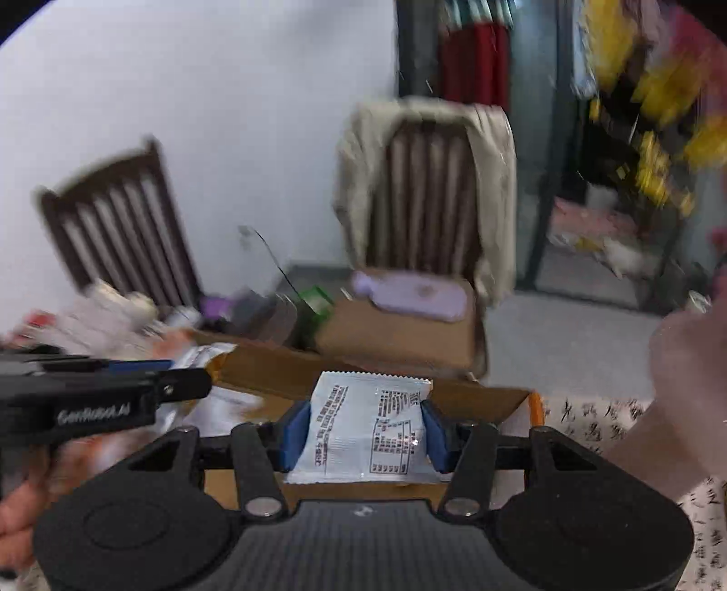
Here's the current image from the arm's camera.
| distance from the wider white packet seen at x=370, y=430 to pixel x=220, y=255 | 120.4 centimetres |
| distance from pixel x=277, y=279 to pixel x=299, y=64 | 103.6 centimetres |
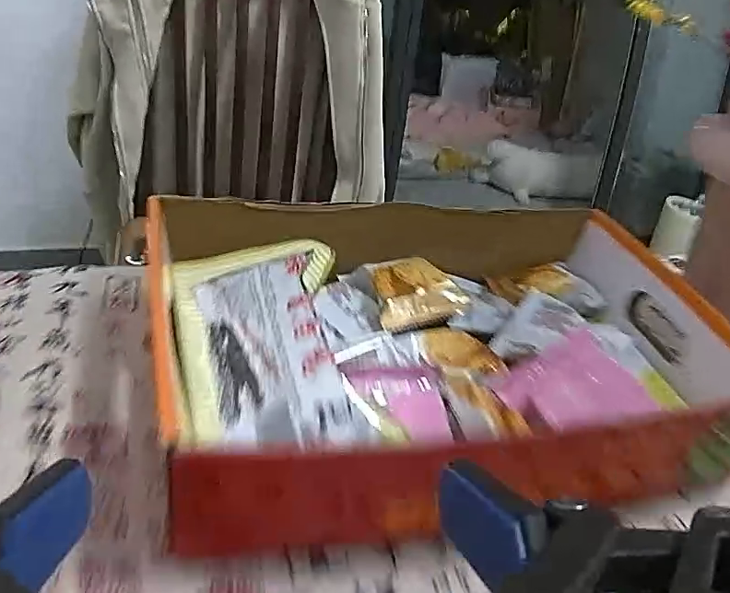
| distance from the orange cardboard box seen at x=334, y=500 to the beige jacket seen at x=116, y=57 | 96.1 centimetres |
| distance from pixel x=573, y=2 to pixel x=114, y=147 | 308.4 centimetres |
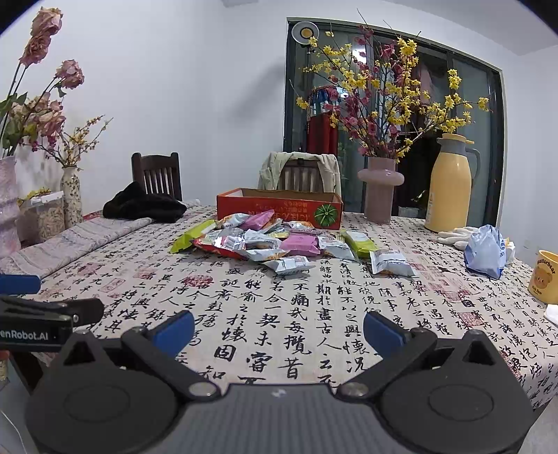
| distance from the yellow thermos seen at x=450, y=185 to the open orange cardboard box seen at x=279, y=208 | 49.3 centimetres |
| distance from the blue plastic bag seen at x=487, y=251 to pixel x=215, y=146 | 200.8 centimetres |
